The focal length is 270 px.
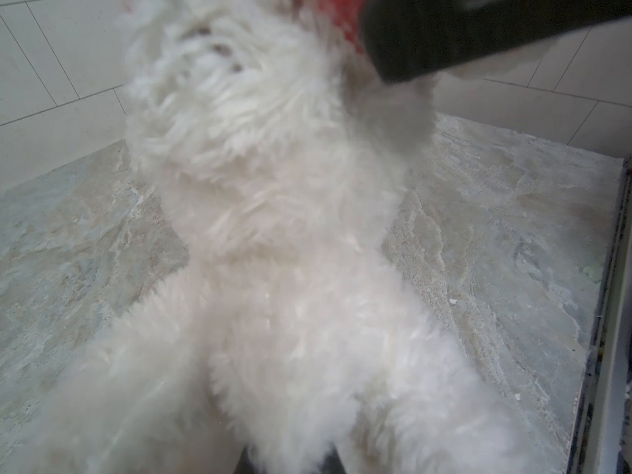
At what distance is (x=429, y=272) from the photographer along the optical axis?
0.298m

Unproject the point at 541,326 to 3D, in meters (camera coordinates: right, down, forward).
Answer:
(0.204, 0.077, 0.263)

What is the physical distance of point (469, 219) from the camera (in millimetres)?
357

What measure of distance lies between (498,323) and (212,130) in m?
0.295

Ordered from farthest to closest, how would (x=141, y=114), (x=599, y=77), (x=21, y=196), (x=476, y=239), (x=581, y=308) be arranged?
(x=599, y=77) → (x=21, y=196) → (x=476, y=239) → (x=581, y=308) → (x=141, y=114)

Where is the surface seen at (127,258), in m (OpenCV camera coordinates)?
(-0.229, 0.024, 0.297)

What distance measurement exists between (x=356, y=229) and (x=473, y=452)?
63 mm

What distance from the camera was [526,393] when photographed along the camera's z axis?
0.732 ft

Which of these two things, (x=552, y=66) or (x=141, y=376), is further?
(x=552, y=66)

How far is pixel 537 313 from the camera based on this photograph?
0.891ft

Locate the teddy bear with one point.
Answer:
[283,287]

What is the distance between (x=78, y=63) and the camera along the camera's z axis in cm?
42.6

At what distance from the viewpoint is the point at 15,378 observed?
0.202m

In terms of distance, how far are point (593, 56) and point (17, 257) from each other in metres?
0.854

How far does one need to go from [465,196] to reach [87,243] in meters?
0.502

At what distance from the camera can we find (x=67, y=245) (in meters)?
0.307

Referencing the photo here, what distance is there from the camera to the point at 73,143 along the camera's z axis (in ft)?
1.490

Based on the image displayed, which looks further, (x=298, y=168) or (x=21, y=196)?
(x=21, y=196)
